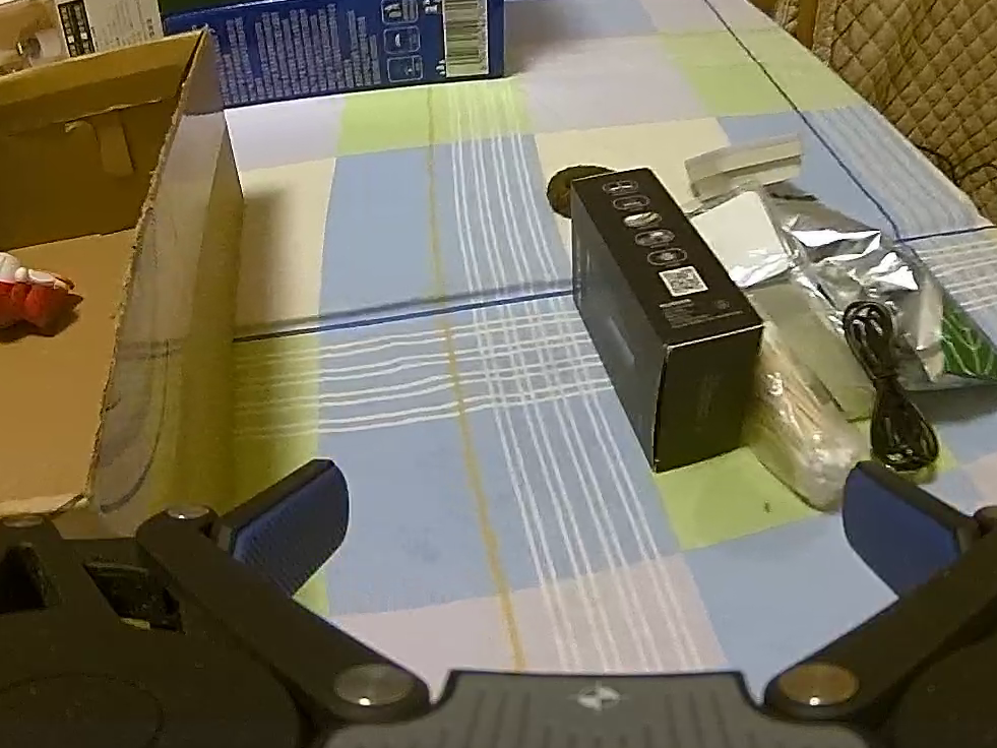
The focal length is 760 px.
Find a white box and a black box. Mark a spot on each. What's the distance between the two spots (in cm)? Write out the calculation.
White box: pixel (741, 164), depth ≈ 44.7 cm
Black box: pixel (665, 316), depth ≈ 29.8 cm
Difference across the image ≈ 10.3 cm
Depth difference = 44.7 - 29.8 = 14.9 cm
Total distance = sqrt(difference across the image^2 + depth difference^2) = sqrt(10.3^2 + 14.9^2) = 18.1 cm
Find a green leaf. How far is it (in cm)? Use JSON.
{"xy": [971, 348], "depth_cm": 35.8}
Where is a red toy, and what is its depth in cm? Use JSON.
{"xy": [19, 296], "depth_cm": 34.7}
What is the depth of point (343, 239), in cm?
45.2
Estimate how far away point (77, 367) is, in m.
0.35
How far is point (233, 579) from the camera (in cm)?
7.5
